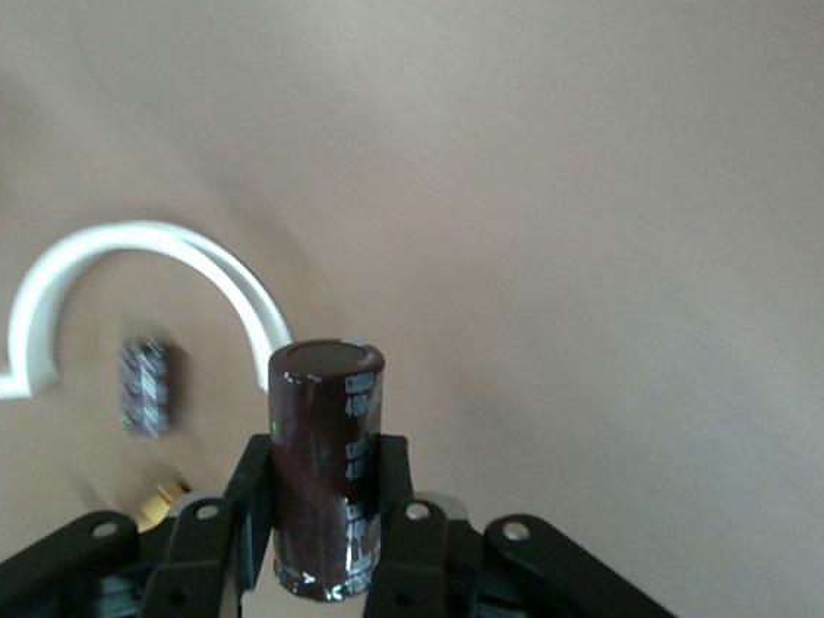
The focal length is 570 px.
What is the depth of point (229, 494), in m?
0.127
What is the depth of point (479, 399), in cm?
29.9
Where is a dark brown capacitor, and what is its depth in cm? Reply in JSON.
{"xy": [325, 382], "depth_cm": 13.1}
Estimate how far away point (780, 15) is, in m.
0.238
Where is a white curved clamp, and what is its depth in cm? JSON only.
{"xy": [53, 274], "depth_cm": 31.5}
